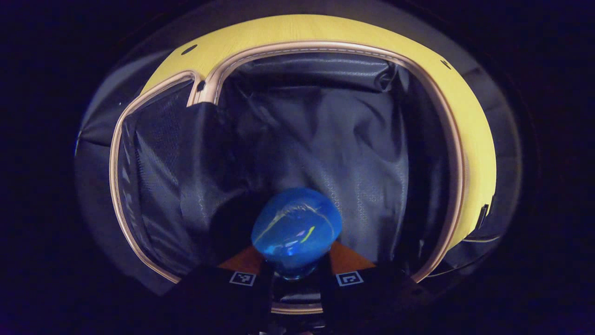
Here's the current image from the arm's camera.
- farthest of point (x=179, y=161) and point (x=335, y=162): point (x=335, y=162)
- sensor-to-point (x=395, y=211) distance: 138 mm
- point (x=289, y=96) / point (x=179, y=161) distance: 136 mm
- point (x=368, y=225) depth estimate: 144 mm
